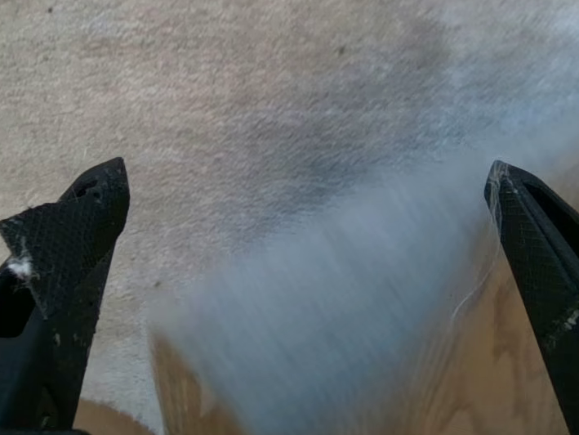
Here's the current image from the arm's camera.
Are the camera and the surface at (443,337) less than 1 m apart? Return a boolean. True
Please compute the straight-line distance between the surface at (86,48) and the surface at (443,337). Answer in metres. 0.370 m.
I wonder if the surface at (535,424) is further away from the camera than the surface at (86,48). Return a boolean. True
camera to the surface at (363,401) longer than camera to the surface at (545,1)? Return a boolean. True
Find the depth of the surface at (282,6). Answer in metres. 0.300 m.
